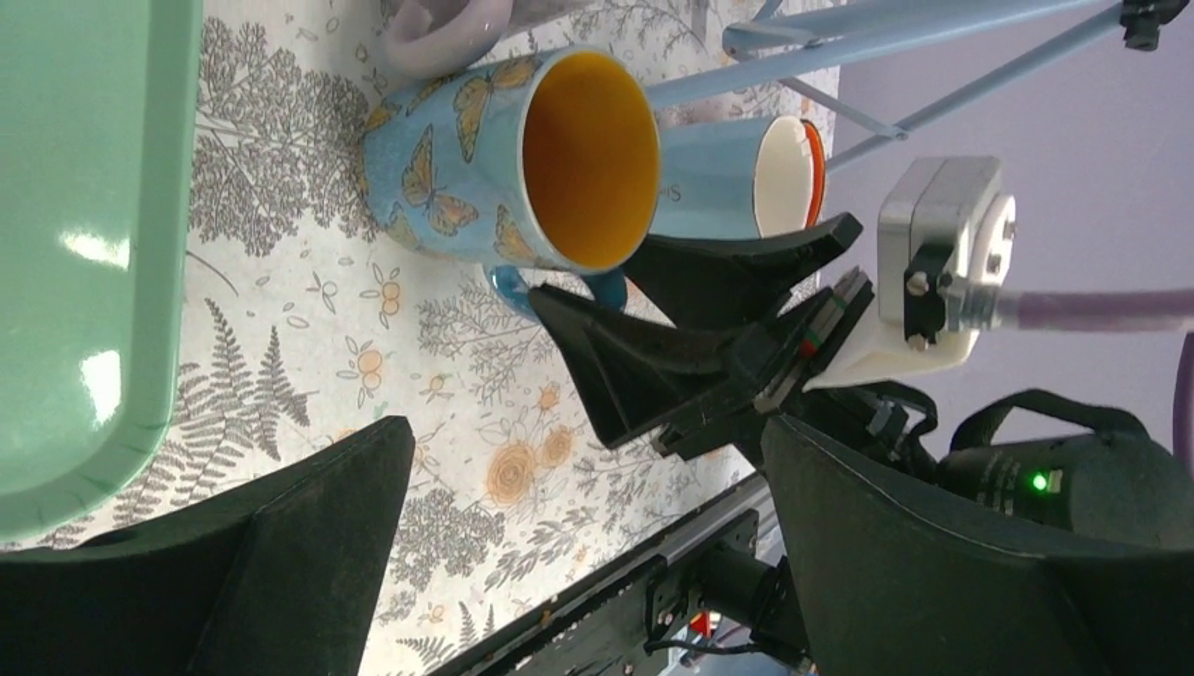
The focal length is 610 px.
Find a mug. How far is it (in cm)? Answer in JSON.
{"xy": [511, 169], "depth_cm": 20.8}
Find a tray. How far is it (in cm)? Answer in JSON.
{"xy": [102, 57], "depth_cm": 20.3}
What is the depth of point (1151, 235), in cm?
57.8
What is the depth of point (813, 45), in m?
0.325
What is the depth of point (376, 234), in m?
0.293
